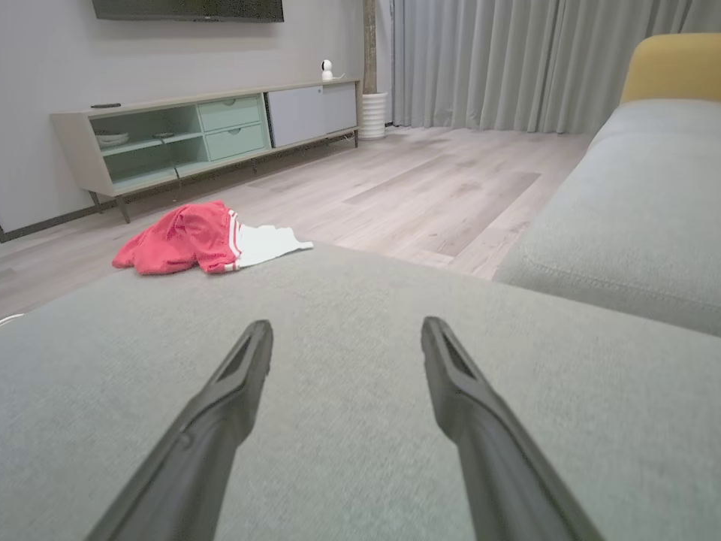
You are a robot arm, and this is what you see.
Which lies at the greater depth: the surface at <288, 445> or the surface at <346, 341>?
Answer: surface at <346, 341>
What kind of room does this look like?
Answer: A living room
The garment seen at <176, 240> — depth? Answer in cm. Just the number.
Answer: 49.2
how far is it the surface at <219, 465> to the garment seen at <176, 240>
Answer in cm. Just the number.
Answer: 48.5
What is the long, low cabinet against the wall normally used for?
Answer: Storing household items
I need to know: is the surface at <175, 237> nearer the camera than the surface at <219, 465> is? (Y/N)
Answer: N
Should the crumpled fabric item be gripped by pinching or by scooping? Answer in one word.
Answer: Pinching
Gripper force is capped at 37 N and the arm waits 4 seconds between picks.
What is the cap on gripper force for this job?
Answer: 37 N
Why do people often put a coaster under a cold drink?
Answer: A coaster catches the moisture that drips off the glass, so it doesn't mark the table.
